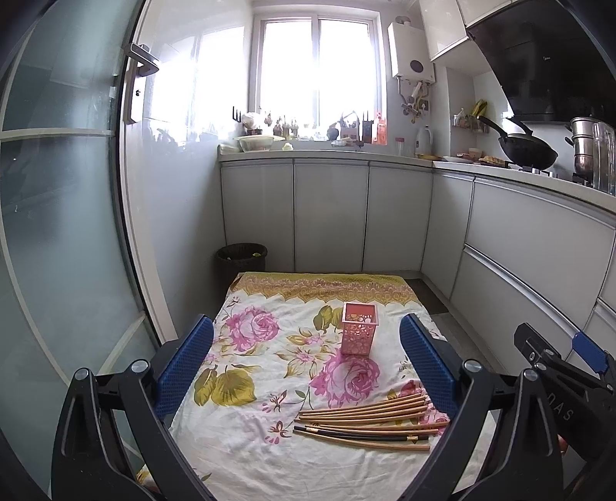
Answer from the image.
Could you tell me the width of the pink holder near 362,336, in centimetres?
7.0 centimetres.
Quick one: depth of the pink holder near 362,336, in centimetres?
48.4 centimetres.
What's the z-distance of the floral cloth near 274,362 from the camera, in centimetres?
48.3 centimetres.
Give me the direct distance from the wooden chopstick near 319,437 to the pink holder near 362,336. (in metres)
0.238 metres.
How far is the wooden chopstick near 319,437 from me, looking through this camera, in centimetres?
30.8 centimetres.
